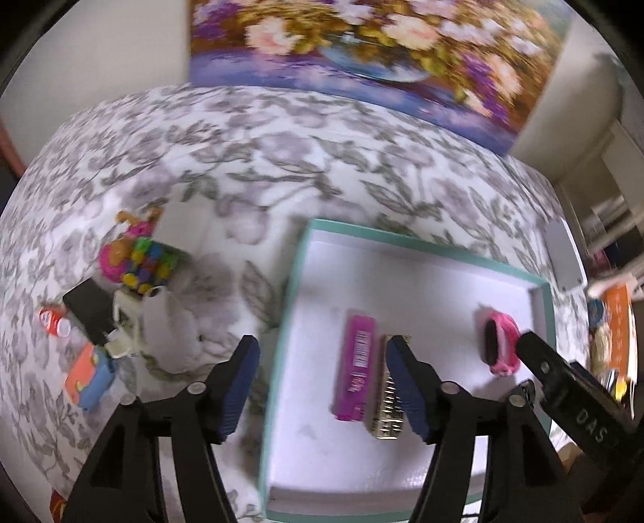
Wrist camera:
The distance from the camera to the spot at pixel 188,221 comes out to 17.9 centimetres.
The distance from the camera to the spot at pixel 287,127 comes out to 26.5 centimetres.
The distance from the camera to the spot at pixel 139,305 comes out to 13.5 centimetres.
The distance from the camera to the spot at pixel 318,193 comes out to 22.6 centimetres.
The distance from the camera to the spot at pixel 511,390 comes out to 17.7 centimetres.
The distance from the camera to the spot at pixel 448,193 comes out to 25.9 centimetres.
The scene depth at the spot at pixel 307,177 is 23.9 centimetres.
